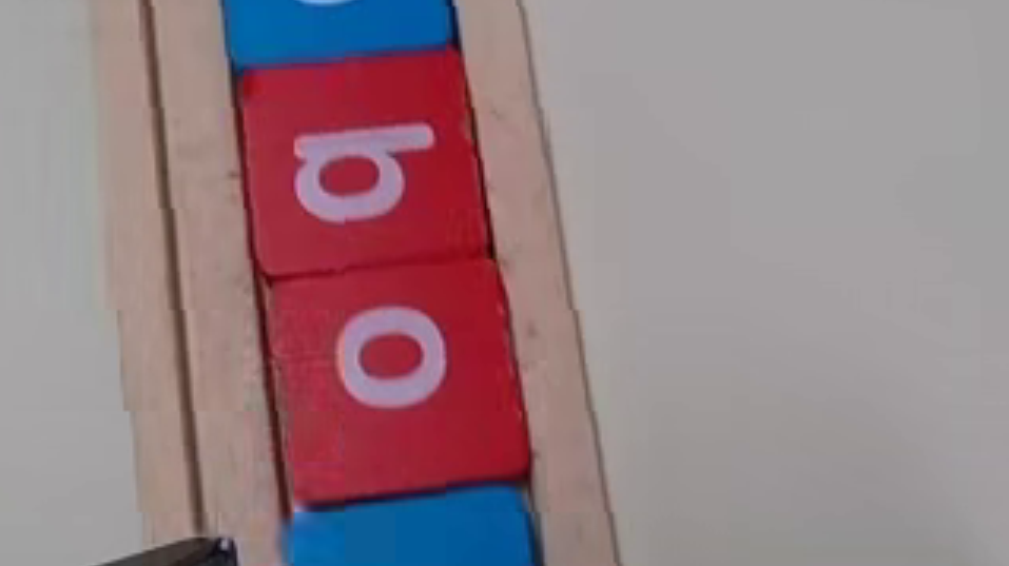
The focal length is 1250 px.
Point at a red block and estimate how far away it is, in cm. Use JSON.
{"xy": [396, 381], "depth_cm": 14.8}
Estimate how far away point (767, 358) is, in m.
0.157
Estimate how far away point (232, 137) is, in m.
0.156
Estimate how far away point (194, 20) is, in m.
0.161
